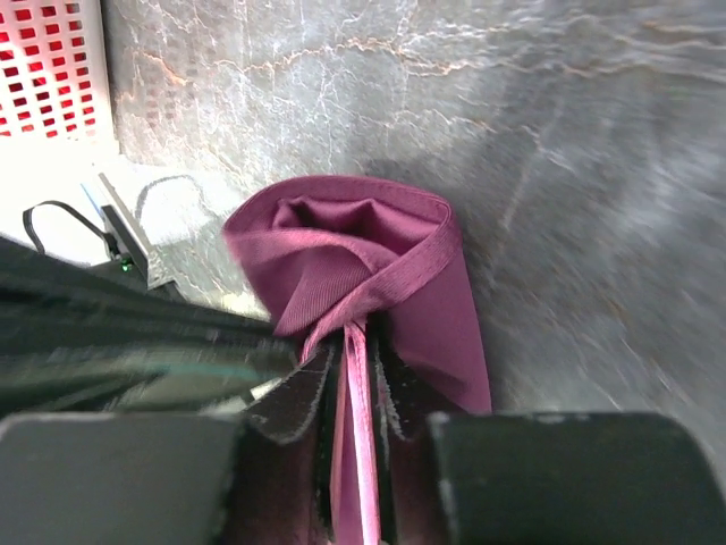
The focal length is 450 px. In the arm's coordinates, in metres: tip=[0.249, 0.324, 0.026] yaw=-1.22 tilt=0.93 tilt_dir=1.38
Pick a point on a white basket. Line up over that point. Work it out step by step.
White basket: at (53, 82)
Spot straight below the gripper: (390, 318)
Offset right in the picture ≈ -0.267 m
Offset up in the picture ≈ 0.073 m
Picture right, in the arm's axes = (cos(yaw), sin(yaw)) = (cos(-1.22), sin(-1.22)) = (0.344, -0.939)
Picture up, in the arm's axes = (-sin(yaw), cos(yaw)) = (0.939, 0.344)
Move = offset right × picture right + offset up × picture up = -0.267 × (0.344, -0.939) + 0.073 × (0.939, 0.344) = (-0.023, 0.276) m
New position = tip + move = (0.249, 0.324) + (-0.023, 0.276) = (0.226, 0.600) m
Distance to move = √((-0.023)² + 0.276²) = 0.277 m
Already lined up (within 0.02 m)? 0.277 ≥ 0.02, so no
